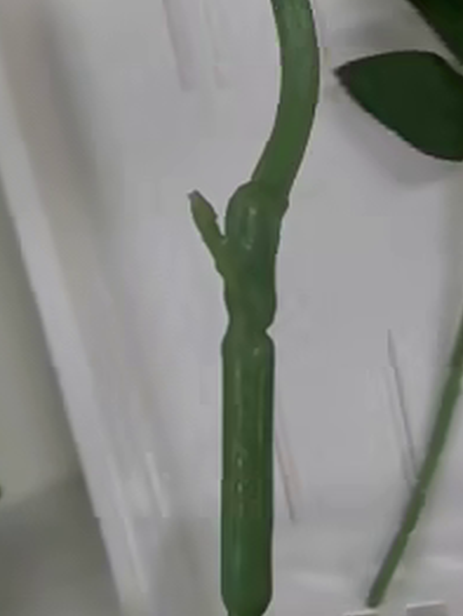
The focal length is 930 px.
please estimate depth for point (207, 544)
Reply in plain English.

380 mm.

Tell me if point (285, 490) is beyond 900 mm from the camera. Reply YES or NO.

NO.

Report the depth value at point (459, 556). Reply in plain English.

Maybe 368 mm.

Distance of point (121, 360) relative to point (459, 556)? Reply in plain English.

Straight line: 151 mm.

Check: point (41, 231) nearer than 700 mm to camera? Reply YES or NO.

YES.

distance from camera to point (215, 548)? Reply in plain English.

Looks like 372 mm.

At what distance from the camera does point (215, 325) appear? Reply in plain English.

353 mm.

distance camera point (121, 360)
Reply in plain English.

Its depth is about 358 mm.

